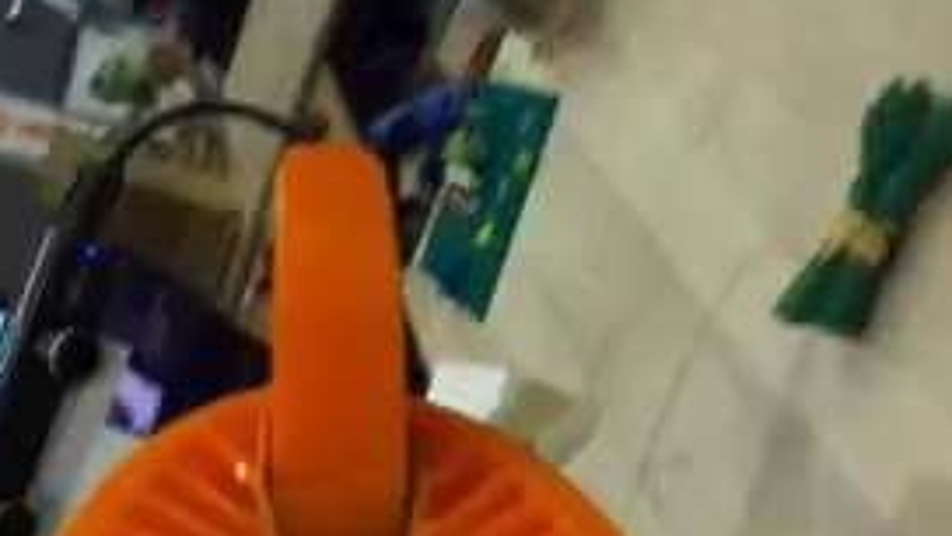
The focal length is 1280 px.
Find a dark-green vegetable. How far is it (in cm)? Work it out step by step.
Location: (880, 194)
Endpoints: (819, 327), (937, 92)
Size in the image = √((937 - 819)² + (327 - 92)²) = 263 px
Physical size ≈ 9.3 cm
Depth = focal length · physical size / size in the image = 1280 · 9.3 / 263 = 45.3 cm
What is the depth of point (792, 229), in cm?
54.6
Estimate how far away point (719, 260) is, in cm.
59.6
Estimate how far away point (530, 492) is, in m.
0.171
